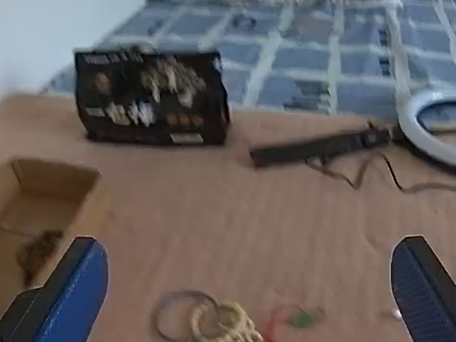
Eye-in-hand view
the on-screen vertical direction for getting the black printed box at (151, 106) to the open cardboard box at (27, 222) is down
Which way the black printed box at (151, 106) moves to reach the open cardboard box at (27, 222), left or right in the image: left.
